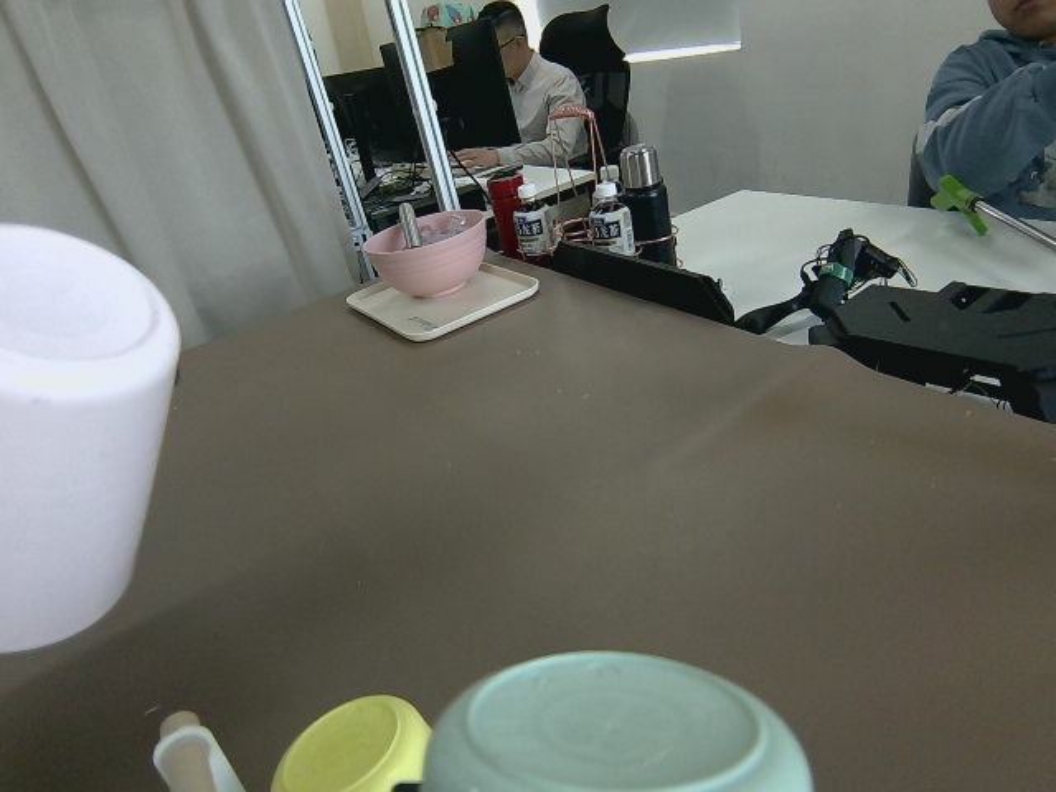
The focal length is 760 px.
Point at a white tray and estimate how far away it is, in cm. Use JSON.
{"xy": [416, 317], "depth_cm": 113.6}
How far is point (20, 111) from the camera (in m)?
1.452
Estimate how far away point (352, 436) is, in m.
0.848
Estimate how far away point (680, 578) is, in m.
0.538
